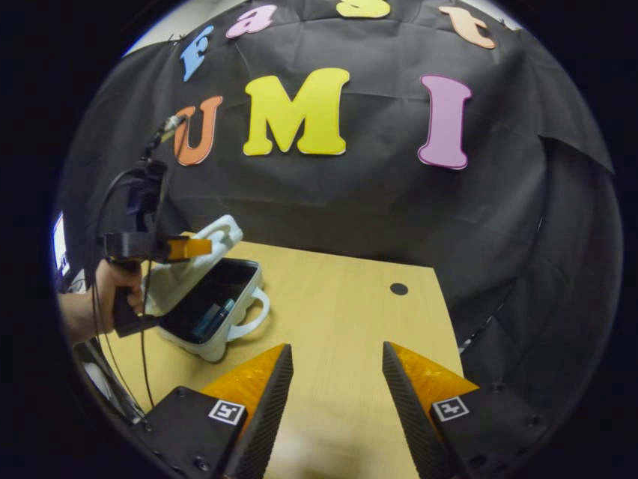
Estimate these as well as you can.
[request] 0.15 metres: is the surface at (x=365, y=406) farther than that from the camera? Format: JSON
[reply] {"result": true}
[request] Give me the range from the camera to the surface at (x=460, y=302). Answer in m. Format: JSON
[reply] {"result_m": 0.844}
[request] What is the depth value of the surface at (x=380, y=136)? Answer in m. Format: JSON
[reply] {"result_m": 0.670}
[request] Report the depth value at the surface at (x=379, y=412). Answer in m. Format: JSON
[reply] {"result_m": 0.317}
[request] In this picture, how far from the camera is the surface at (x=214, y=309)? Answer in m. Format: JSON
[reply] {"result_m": 0.507}
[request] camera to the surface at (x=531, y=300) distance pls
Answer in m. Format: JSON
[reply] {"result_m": 0.666}
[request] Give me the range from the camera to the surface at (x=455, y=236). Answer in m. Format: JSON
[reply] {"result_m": 0.741}
